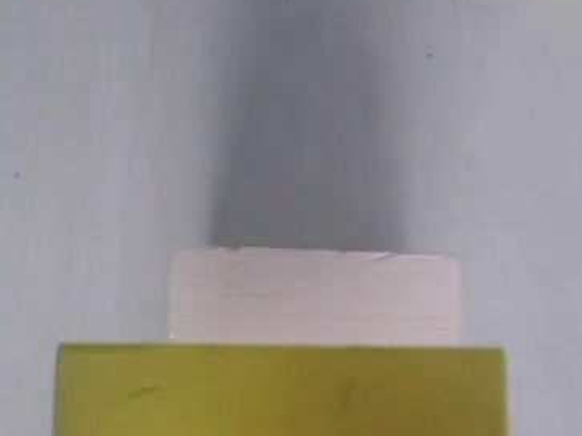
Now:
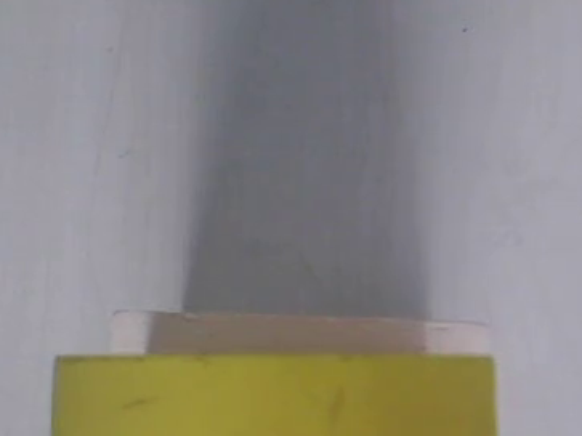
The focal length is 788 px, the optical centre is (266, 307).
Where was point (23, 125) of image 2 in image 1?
[67, 127]
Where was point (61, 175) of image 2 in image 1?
[99, 168]
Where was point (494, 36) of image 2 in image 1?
[453, 59]
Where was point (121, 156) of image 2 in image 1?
[149, 152]
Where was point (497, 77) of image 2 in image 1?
[456, 92]
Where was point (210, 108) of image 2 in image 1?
[224, 114]
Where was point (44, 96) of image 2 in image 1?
[84, 104]
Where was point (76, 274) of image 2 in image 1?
[111, 249]
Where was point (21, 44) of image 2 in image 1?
[65, 61]
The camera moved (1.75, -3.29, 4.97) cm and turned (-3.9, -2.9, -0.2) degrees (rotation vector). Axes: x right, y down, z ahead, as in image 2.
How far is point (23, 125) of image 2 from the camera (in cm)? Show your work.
Match in image 1: (67, 127)
Lens distortion: small
Without the rotation = (67, 127) rotated by (3.9, 2.9, 0.2) degrees = (106, 71)
Disparity in x = 106 - 23 = 83 px
Pixels from centre = 106 - 266 = -160 px
Depth = (focal length * move right - pixels from centre * move ahead) / disparity = (788 * 1.75 - (-160) * 4.97) / 83 = (1379 - (-795.2)) / 83 = 2174.2 / 83 = 26.2 cm
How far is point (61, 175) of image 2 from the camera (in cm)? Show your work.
Match in image 1: (99, 168)
Lens distortion: small
Without the rotation = (99, 168) rotated by (3.9, 2.9, 0.2) degrees = (139, 113)
Disparity in x = 139 - 61 = 78 px
Pixels from centre = 139 - 266 = -127 px
Depth = (focal length * move right - pixels from centre * move ahead) / disparity = (788 * 1.75 - (-127) * 4.97) / 78 = (1379 - (-631.19)) / 78 = 2010.19 / 78 = 25.8 cm
